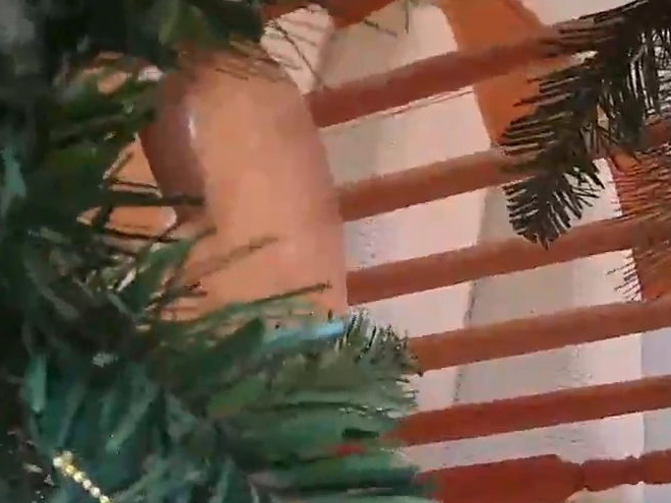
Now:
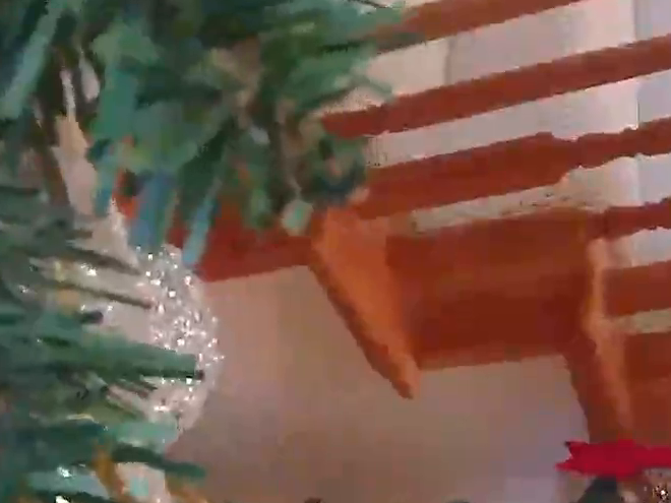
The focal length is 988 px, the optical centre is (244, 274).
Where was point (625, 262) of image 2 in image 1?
out of view
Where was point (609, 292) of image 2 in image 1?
out of view
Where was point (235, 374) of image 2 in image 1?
out of view
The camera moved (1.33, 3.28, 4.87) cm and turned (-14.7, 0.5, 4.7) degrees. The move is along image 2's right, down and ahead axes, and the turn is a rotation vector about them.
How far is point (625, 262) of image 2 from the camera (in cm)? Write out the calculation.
Same point in image 1: out of view, so can't triangulate
Estimated depth ~ 93.5 cm
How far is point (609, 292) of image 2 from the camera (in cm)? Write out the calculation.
Same point in image 1: out of view, so can't triangulate
Estimated depth ~ 92.4 cm
